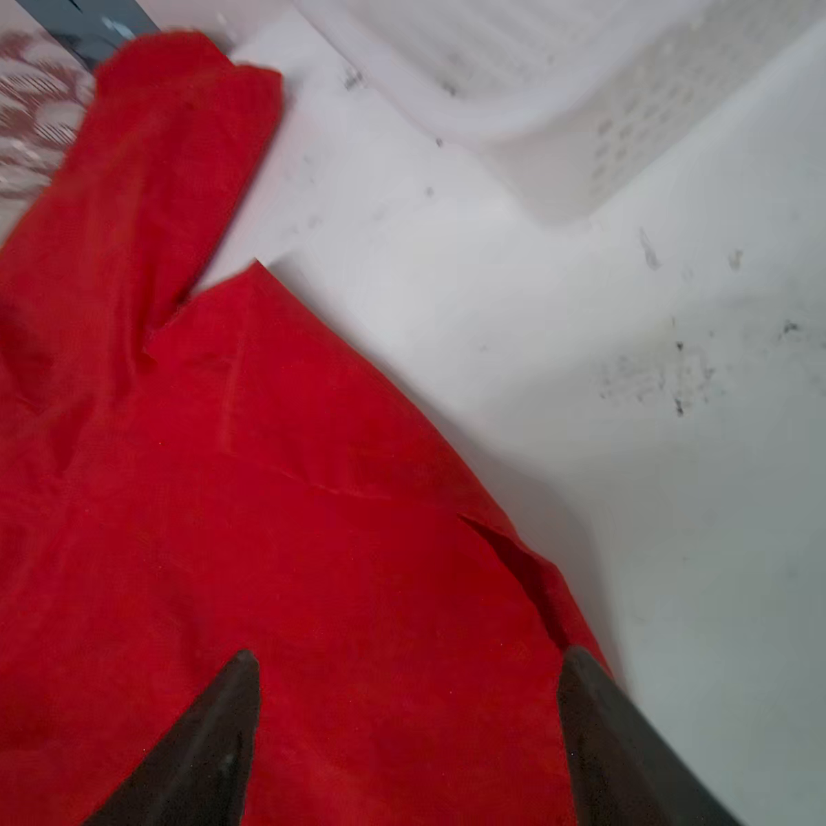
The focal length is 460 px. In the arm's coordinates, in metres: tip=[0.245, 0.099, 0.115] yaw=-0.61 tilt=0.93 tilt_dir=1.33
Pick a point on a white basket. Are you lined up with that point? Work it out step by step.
White basket: at (566, 87)
Going straight down, the gripper lands at: (522, 637)
Gap right in the picture ≈ 0.049 m
Gap up in the picture ≈ 0.133 m
Picture right, in the arm's axes = (cos(yaw), sin(yaw)) = (cos(-0.61), sin(-0.61)) = (0.820, -0.573)
Picture up, in the arm's axes = (-sin(yaw), cos(yaw)) = (0.573, 0.820)
Move = gap right × picture right + gap up × picture up = 0.049 × (0.820, -0.573) + 0.133 × (0.573, 0.820) = (0.116, 0.081) m
New position = tip + move = (0.245, 0.099) + (0.116, 0.081) = (0.361, 0.180) m
Distance to move = √(0.116² + 0.081²) = 0.141 m
Lined up (within 0.02 m)? 0.141 ≥ 0.02, so no
